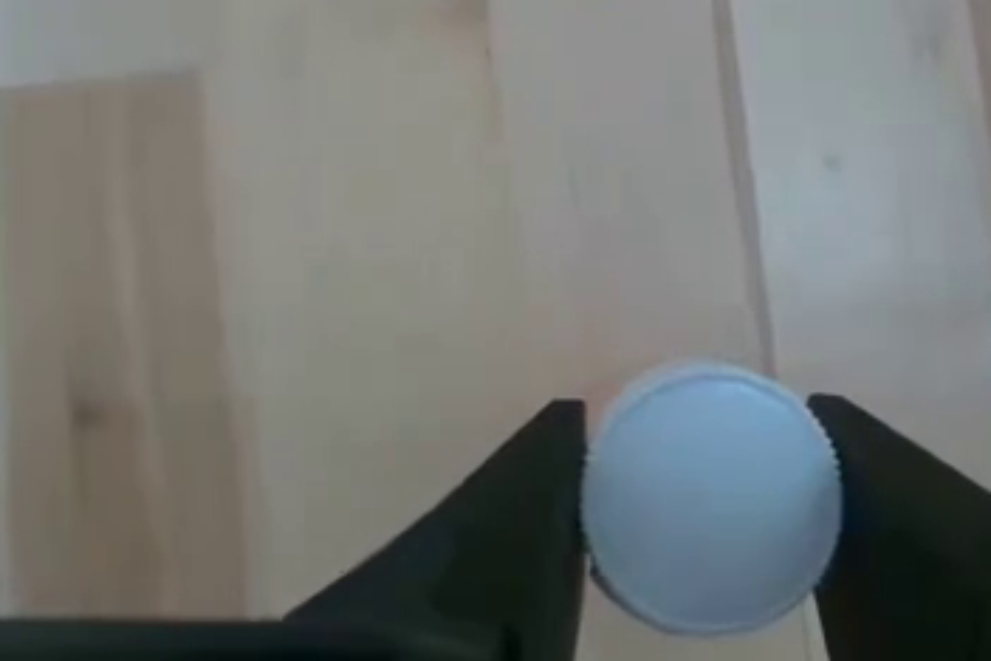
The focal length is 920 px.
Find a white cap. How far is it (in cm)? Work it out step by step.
Position in the image: (710, 478)
Edges: (711, 365), (711, 634)
Size in pixels = 634 - 365 = 269 px
Actual size: about 2.8 cm
Depth = focal length * actual size / size in pixels = 920 * 2.8 / 269 = 9.6 cm
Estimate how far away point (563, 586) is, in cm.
8.9
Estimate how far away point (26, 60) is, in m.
0.164
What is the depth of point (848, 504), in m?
0.084
